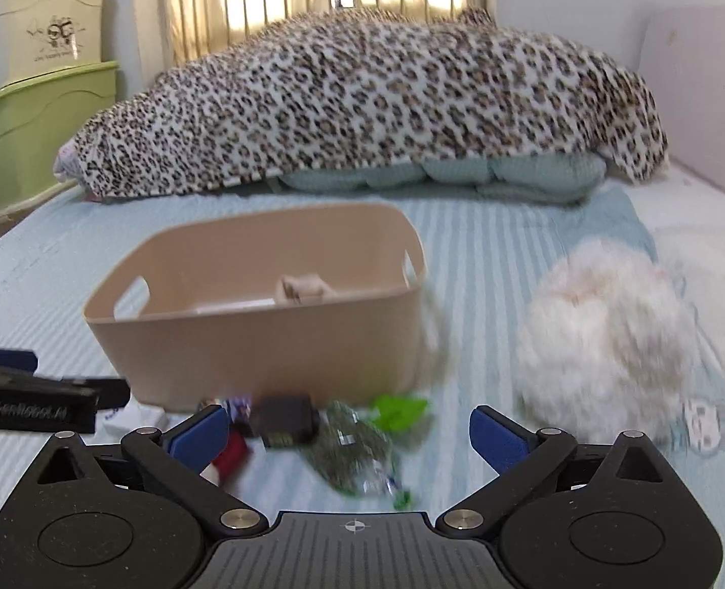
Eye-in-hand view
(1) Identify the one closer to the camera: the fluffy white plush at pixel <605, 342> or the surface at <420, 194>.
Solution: The fluffy white plush at pixel <605, 342> sits closer.
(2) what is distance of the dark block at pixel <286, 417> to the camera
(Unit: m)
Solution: Approximately 0.273 m.
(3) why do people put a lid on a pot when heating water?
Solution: It traps heat and steam, so the water boils faster.
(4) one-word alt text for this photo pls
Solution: Bedroom
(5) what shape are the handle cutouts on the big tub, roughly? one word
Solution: Oval
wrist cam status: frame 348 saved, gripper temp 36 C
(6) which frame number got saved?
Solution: Frame 348 was saved.
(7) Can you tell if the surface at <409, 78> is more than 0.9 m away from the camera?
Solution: No.
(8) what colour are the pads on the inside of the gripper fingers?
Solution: Dark blue
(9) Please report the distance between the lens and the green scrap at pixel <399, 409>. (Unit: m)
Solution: 0.279 m from the camera.
